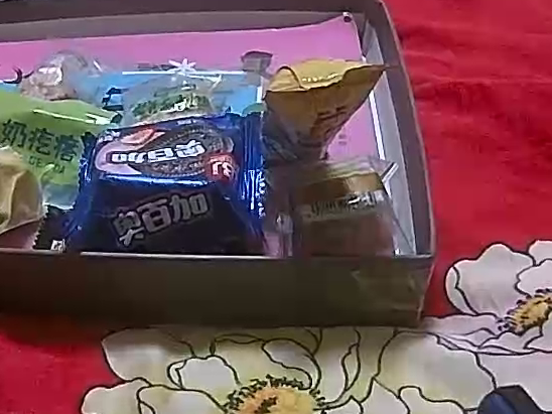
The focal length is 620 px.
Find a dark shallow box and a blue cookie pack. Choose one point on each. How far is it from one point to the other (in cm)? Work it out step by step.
Dark shallow box: at (122, 289), depth ≈ 20.9 cm
Blue cookie pack: at (178, 184), depth ≈ 20.3 cm
Offset in the image plane ≈ 4.1 cm
Depth offset = 20.9 - 20.3 = 0.6 cm
Straight-line distance = √(offset in the image plane² + depth offset²) = √(4.1² + 0.6²) = 4.1 cm
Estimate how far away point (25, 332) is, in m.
0.22
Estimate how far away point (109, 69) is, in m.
0.35
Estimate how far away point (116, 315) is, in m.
0.22
